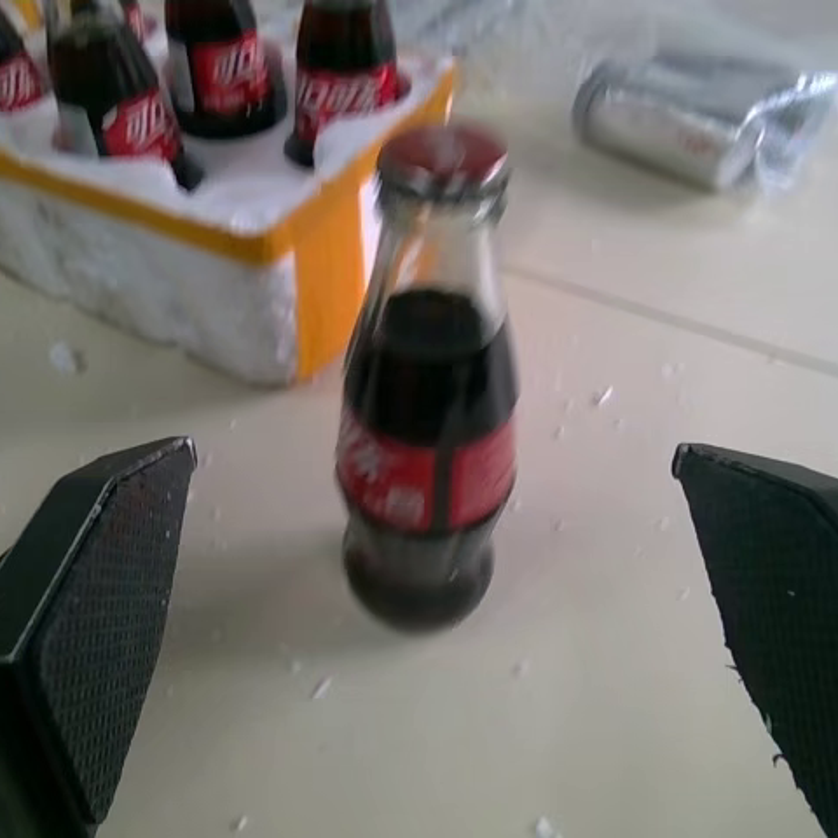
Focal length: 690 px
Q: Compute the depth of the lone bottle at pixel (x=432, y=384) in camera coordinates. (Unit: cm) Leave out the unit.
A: 16.7
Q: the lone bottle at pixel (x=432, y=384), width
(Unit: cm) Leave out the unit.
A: 4.5
